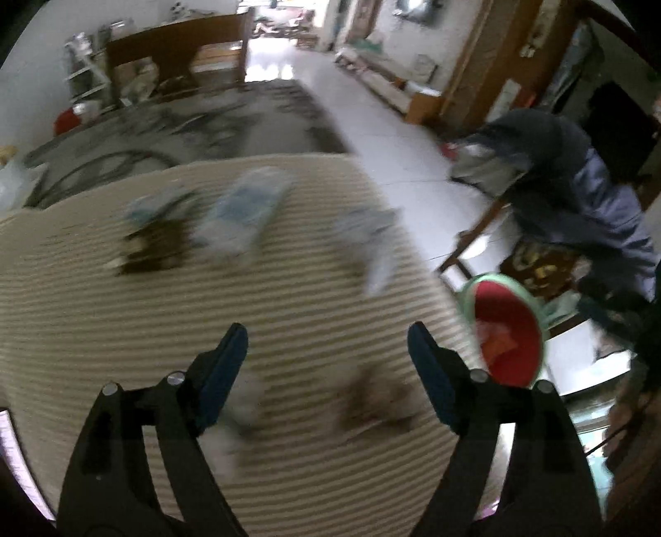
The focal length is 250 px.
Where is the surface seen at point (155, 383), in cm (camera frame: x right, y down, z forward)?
(-15.1, 10.9, 16.2)

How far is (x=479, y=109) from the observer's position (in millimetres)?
1660

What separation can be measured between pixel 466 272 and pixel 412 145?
165.5 centimetres

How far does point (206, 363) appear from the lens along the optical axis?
0.081 m

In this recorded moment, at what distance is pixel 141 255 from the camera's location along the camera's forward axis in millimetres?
196

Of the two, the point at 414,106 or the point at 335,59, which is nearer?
the point at 414,106

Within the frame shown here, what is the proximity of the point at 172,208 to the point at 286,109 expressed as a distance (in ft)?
1.059

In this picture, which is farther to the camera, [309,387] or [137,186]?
[137,186]

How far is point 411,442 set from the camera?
175 millimetres

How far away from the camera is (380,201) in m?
0.326

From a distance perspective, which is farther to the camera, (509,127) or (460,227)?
(460,227)

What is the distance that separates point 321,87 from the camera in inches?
91.16

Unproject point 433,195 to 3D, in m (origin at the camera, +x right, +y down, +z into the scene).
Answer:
(0.710, -0.434, 1.593)

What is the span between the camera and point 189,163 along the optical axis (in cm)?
30.6

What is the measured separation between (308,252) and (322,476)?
0.216 m

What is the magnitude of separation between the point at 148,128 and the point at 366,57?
3080 millimetres

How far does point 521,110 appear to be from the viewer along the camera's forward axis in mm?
384

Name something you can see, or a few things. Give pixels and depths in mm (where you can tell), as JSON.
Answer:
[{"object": "dark brown scrap", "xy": [153, 248], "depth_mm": 205}, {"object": "white tissue", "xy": [244, 401], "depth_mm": 176}, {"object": "white wrapper", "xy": [372, 244], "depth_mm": 227}, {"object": "striped beige mat", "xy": [103, 339]}, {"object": "clear plastic wrapper", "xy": [248, 211]}]
